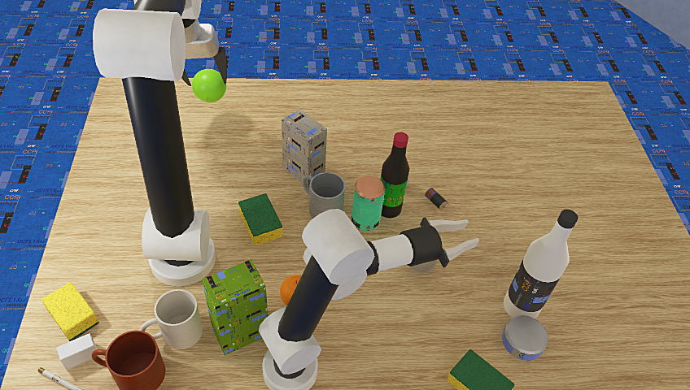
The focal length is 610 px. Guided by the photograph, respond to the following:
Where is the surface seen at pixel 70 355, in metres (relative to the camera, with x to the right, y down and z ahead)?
(-0.499, 0.292, 1.113)

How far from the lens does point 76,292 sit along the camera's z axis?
1200 millimetres

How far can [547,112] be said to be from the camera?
5.580 ft

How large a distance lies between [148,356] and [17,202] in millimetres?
1447

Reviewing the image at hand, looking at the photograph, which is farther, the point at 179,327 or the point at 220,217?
the point at 220,217

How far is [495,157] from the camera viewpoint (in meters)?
1.573

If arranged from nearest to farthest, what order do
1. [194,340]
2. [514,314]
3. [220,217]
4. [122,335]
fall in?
1. [122,335]
2. [194,340]
3. [514,314]
4. [220,217]

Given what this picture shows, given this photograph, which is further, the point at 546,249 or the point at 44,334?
the point at 44,334

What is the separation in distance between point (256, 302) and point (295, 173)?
44.9cm

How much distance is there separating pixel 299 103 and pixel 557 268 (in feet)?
2.766

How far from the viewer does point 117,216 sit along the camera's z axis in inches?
54.29

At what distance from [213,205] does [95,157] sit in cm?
33.5

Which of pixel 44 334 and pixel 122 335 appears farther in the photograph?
pixel 44 334

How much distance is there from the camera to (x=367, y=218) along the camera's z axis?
135.1 cm

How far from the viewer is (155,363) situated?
1079 millimetres

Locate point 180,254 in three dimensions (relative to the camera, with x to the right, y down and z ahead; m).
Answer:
(-0.325, 0.118, 1.208)

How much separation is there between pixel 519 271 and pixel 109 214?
89.7 cm

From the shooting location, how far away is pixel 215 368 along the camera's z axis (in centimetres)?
115.7

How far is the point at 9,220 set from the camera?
223.9 centimetres

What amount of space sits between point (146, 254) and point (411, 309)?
54.4cm

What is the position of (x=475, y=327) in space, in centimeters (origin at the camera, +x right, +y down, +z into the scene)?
(26.6, 26.9, 124.7)

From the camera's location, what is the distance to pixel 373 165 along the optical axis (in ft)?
5.017

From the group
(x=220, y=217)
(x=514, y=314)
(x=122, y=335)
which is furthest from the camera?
(x=220, y=217)
